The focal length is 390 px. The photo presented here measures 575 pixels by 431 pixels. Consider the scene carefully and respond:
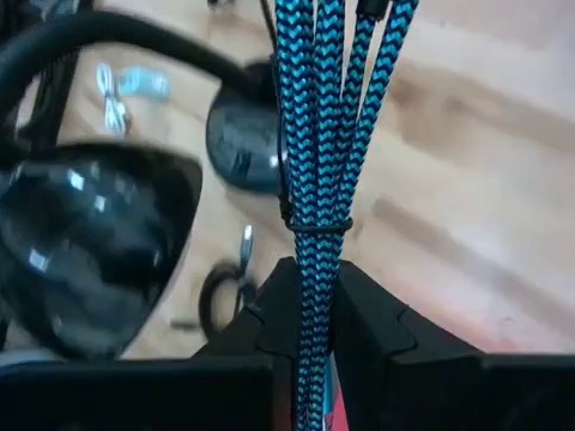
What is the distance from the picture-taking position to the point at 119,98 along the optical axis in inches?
21.81

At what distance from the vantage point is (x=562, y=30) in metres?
0.241

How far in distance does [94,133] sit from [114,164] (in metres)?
0.480

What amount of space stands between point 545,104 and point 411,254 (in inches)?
5.20

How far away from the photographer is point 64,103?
0.650m

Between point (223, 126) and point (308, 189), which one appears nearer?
point (308, 189)

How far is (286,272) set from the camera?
0.095 metres

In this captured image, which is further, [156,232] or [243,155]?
[243,155]

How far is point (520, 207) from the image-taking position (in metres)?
0.254

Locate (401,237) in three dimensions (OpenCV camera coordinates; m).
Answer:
(0.088, 0.017, 0.302)

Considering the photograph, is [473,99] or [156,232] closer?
[156,232]

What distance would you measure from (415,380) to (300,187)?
49 millimetres

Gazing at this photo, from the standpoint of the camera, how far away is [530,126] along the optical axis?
0.822ft

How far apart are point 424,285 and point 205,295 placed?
0.233 metres

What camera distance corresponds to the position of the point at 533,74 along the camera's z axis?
250mm

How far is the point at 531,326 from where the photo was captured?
0.819 ft

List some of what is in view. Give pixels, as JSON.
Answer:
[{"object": "bundled teal braided cable", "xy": [316, 144]}]

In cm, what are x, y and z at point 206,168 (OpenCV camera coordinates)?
(-9.1, -5.4, 44.1)
